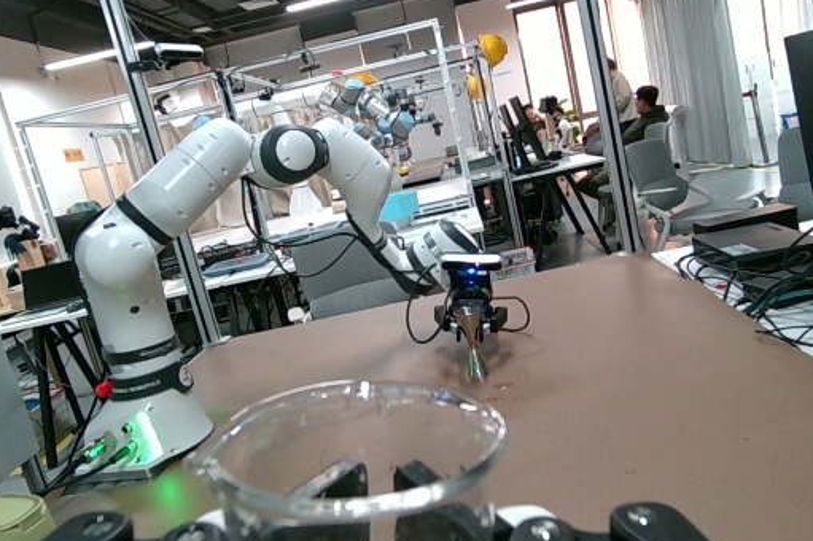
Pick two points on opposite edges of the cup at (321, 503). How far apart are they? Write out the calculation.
Real size ≈ 4.6 cm
Edges: (221, 503), (490, 503)
Apparent size = 490 − 221 = 269 px
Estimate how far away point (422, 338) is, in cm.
133.7
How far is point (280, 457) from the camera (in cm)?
12.7
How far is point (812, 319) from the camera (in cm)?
100.1
